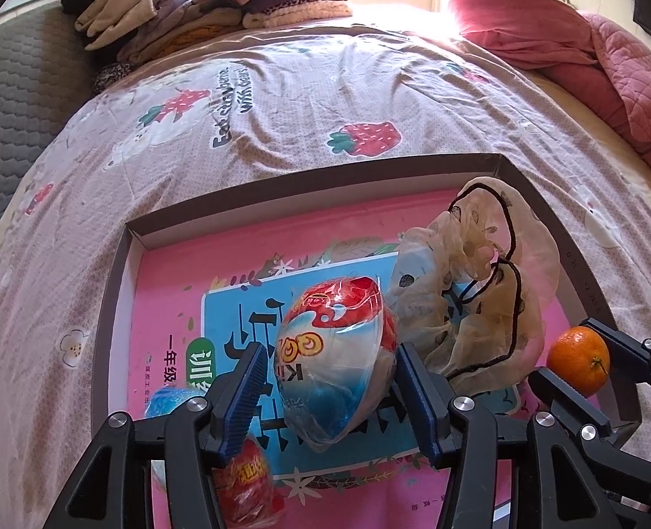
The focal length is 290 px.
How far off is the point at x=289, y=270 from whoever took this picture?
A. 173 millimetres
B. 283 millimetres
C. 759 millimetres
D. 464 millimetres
A. 173 millimetres
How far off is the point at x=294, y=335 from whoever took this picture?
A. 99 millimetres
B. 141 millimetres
A. 99 millimetres
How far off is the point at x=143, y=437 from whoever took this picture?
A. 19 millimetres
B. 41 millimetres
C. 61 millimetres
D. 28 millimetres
C. 61 millimetres
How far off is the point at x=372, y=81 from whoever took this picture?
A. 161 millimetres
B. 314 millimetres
B. 314 millimetres
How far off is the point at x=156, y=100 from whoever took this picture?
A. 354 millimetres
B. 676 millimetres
A. 354 millimetres
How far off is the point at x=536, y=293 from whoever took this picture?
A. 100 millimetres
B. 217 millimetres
A. 100 millimetres
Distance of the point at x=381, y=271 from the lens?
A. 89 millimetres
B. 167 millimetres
B. 167 millimetres
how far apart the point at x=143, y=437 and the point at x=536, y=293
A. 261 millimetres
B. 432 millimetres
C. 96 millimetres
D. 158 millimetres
D. 158 millimetres
